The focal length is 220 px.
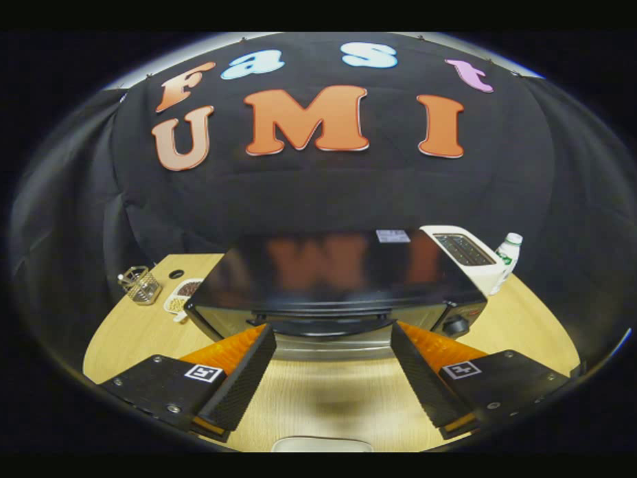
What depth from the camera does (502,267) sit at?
31.0 centimetres

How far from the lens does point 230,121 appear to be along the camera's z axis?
2.053ft

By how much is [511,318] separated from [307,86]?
3.024 ft

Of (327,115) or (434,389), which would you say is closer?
(434,389)

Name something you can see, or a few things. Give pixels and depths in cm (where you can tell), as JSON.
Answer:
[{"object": "bottle", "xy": [507, 259], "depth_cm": 36.2}, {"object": "small dish", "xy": [178, 301], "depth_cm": 51.2}, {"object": "wooden table", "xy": [526, 325]}, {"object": "wire basket", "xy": [140, 285]}]

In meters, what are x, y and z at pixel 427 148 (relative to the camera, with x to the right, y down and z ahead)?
(0.354, -0.353, 0.623)

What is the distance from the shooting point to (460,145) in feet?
1.95

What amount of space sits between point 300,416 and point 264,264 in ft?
0.90

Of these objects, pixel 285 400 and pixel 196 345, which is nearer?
pixel 285 400

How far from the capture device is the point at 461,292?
0.22 m

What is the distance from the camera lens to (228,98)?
57.4 centimetres

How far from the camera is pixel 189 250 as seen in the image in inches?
37.73

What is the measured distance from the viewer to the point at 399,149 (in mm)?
640

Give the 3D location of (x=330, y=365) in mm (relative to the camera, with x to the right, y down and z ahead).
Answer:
(17, 244, 324)

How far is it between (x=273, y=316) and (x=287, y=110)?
679 millimetres

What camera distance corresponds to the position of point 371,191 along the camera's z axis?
733 millimetres

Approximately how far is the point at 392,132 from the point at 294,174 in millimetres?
356

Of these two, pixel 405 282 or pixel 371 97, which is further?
pixel 371 97
